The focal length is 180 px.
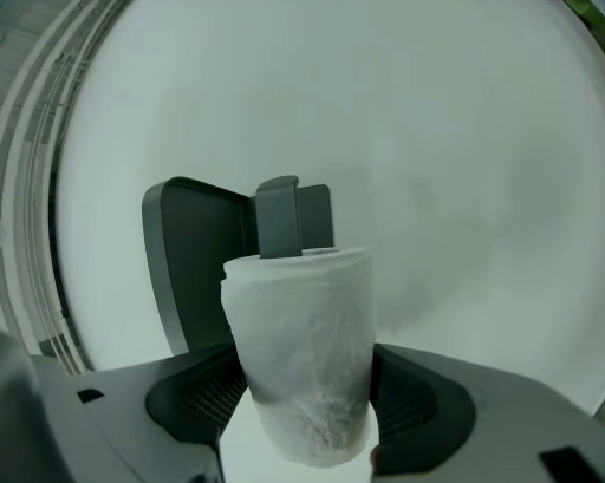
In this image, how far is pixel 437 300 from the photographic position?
0.481 feet

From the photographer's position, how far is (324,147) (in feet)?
0.52

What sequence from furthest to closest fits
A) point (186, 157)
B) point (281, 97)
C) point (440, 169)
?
point (186, 157) → point (281, 97) → point (440, 169)

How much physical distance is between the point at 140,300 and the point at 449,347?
0.47 metres

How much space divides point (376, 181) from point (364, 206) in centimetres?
2.5

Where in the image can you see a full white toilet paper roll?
(303, 348)

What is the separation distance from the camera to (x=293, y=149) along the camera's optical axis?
0.17 metres

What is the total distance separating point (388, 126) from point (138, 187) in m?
0.35

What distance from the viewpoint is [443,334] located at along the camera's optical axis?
0.479 ft

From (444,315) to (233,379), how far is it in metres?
0.20

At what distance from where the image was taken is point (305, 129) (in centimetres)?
16.1

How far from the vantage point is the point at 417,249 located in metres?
0.15

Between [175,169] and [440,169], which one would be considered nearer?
[440,169]

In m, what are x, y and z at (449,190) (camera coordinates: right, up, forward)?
(0.136, 0.049, 0.137)

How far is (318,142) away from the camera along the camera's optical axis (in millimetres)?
159

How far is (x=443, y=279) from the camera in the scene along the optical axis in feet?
0.47

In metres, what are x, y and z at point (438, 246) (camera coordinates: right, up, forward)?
(0.127, -0.003, 0.143)

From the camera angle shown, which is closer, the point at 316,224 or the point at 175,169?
the point at 316,224
